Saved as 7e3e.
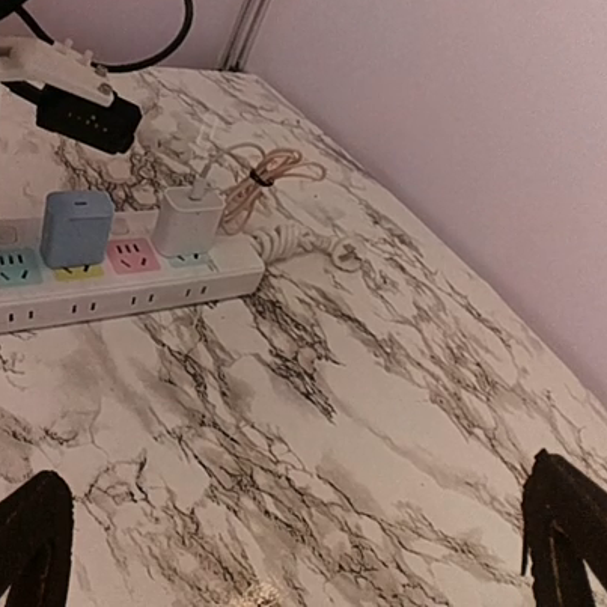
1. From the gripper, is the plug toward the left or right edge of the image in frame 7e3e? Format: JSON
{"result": "left"}
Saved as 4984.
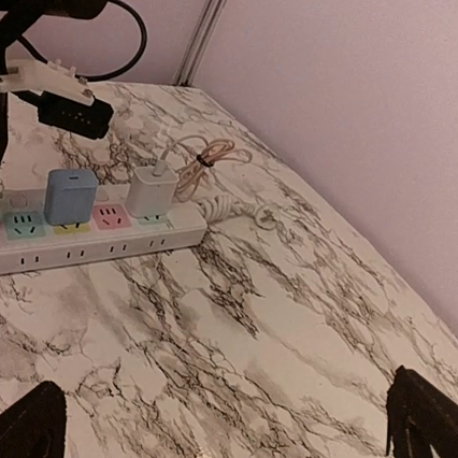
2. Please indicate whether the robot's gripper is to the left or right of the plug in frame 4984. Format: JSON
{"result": "right"}
